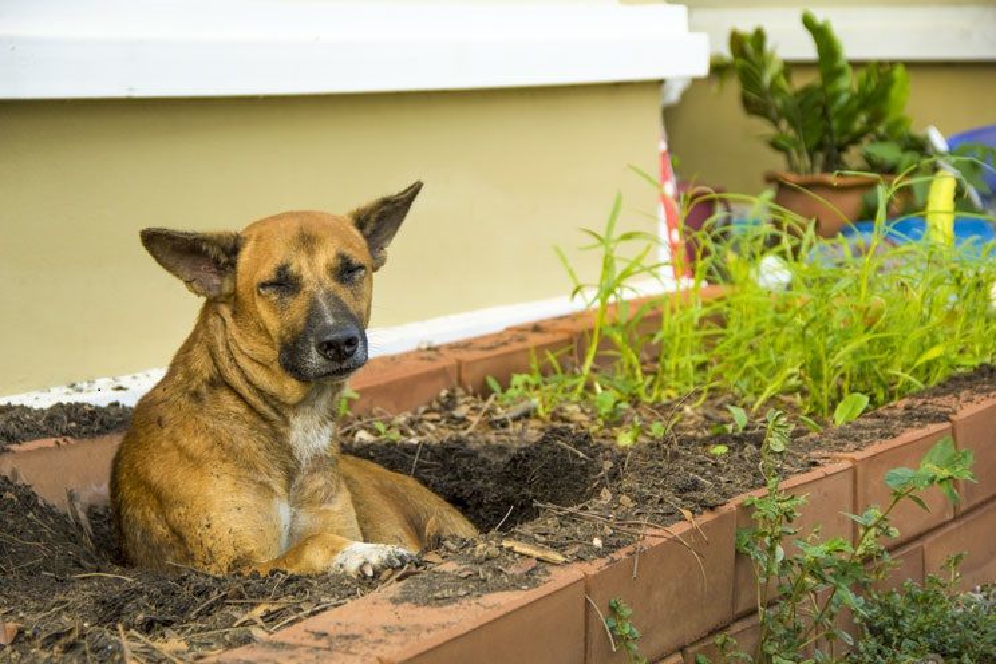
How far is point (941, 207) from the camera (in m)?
7.020
